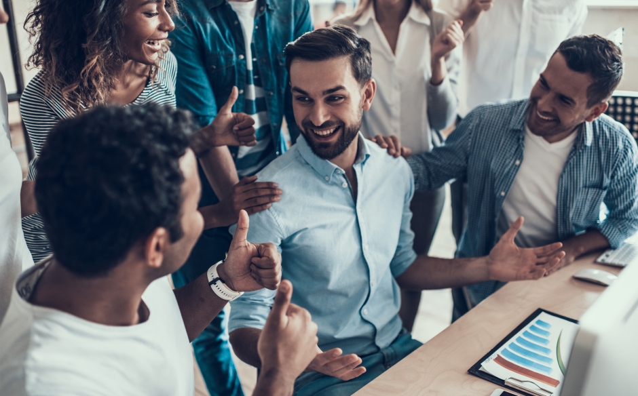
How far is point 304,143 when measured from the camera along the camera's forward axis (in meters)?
1.45

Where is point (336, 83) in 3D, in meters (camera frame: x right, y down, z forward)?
(0.05, -0.31, 1.42)

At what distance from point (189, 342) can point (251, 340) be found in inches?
7.8

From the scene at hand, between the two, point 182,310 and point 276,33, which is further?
point 276,33

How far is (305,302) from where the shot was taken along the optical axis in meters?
1.43

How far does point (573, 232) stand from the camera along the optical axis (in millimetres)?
1739

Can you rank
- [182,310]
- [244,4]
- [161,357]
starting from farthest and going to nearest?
1. [244,4]
2. [182,310]
3. [161,357]

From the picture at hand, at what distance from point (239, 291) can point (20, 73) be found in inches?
69.3

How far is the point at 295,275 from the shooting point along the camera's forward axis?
142 cm

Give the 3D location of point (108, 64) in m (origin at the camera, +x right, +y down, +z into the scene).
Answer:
(-0.54, -0.34, 1.34)

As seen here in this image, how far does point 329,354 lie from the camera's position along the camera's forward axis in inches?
39.7

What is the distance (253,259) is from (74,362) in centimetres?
47

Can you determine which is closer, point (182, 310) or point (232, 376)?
point (182, 310)

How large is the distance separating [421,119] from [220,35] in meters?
0.81

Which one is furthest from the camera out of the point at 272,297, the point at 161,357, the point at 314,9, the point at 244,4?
the point at 314,9

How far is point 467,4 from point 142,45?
125 centimetres

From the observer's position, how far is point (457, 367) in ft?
3.83

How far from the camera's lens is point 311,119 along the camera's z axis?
1.43 m

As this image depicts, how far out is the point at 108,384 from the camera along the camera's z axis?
771 mm

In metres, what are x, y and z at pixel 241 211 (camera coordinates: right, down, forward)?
(-0.17, 0.03, 1.13)

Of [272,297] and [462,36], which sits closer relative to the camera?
[272,297]

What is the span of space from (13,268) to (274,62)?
41.7 inches

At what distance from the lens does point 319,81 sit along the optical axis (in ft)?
4.65
